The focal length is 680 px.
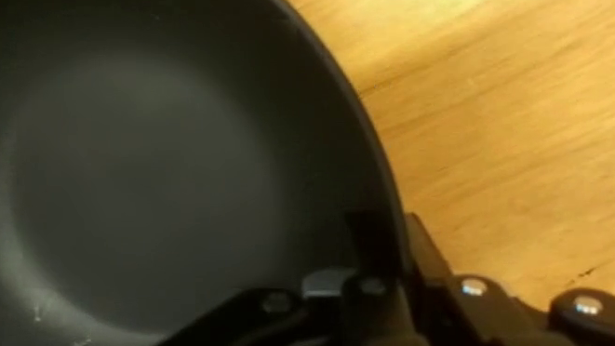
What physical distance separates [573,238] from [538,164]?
0.107 feet

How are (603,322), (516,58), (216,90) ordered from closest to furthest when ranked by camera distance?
(603,322) → (216,90) → (516,58)

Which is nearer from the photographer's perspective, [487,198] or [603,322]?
[603,322]

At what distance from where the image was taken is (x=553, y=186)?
279mm

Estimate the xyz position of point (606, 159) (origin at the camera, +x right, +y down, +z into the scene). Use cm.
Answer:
(11.6, -0.5, 27.6)

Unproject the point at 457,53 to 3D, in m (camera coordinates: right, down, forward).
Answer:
(0.059, -0.047, 0.277)

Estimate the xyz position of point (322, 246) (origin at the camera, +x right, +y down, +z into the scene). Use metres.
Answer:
(0.004, 0.022, 0.203)

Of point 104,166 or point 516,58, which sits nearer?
point 104,166

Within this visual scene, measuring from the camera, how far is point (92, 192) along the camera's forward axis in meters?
0.222

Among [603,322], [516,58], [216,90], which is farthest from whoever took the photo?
[516,58]

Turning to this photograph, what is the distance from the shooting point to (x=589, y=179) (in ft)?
0.910

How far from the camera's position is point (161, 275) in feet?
0.744

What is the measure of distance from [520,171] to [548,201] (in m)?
0.016

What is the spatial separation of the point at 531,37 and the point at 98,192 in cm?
17.4

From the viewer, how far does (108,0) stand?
187mm

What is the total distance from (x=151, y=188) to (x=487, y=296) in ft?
0.416

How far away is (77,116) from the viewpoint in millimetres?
216

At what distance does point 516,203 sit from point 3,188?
194 millimetres

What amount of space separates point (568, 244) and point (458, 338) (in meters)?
0.172

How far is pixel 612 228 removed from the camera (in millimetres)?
278

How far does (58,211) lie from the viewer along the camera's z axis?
0.224 meters

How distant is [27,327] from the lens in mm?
224

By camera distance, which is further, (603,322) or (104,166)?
(104,166)
